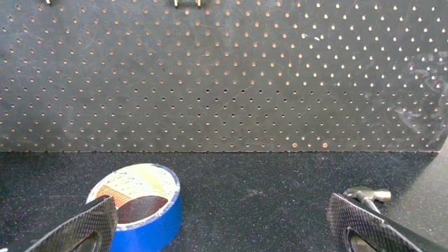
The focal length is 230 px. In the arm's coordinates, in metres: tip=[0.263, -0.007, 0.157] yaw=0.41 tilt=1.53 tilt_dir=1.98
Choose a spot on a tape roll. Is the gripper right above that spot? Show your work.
Tape roll: at (142, 185)
Going straight down, the gripper lands: below the image
Gap right in the image ≈ -0.098 m
Gap up in the image ≈ 0.135 m
Image right, in the arm's axes = (cos(yaw), sin(yaw)) = (cos(0.41), sin(0.41)) = (0.917, 0.399)
Image up, in the arm's axes = (-sin(yaw), cos(yaw)) = (-0.399, 0.917)
Move = gap right × image right + gap up × image up = -0.098 × (0.917, 0.399) + 0.135 × (-0.399, 0.917) = (-0.144, 0.085) m
Goal = tip + move = (0.263, -0.007) + (-0.144, 0.085) = (0.119, 0.078) m
Length of the move = √((-0.144)² + 0.085²) = 0.167 m
Lined up (within 0.02 m)? 0.167 ≥ 0.02, so no
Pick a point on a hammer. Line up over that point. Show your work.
Hammer: at (362, 193)
Going straight down, the gripper lands: below the image
Gap right in the image ≈ 0.177 m
Gap up in the image ≈ 0.140 m
Image right, in the arm's axes = (cos(yaw), sin(yaw)) = (cos(0.41), sin(0.41)) = (0.917, 0.399)
Image up, in the arm's axes = (-sin(yaw), cos(yaw)) = (-0.399, 0.917)
Move = gap right × image right + gap up × image up = 0.177 × (0.917, 0.399) + 0.140 × (-0.399, 0.917) = (0.106, 0.199) m
Goal = tip + move = (0.263, -0.007) + (0.106, 0.199) = (0.369, 0.192) m
Length of the move = √(0.106² + 0.199²) = 0.225 m
Lined up already (within 0.02 m)? 0.225 ≥ 0.02, so no
